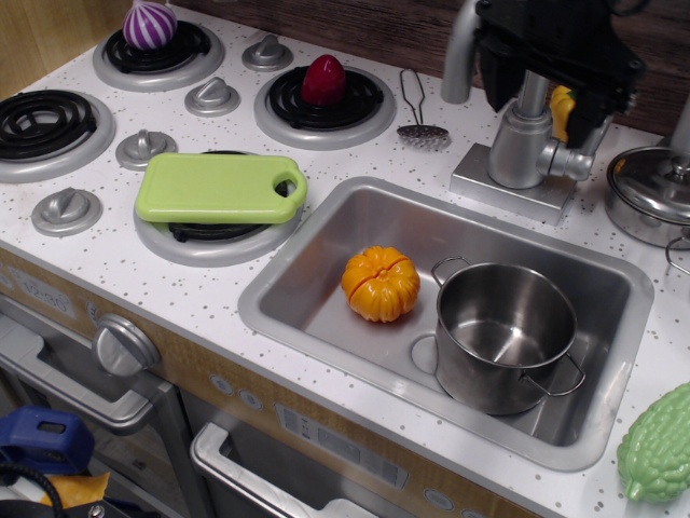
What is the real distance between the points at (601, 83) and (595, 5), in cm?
3.9
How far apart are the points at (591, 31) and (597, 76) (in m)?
0.024
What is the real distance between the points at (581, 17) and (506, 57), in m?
0.059
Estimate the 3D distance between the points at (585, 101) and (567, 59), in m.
0.025
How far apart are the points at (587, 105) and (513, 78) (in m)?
0.066
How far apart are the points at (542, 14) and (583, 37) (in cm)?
3.1
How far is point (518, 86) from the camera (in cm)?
41.5
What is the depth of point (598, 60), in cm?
33.4
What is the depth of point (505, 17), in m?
0.360
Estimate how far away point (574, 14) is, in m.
0.318
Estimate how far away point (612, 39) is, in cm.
33.9
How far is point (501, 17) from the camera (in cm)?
36.1
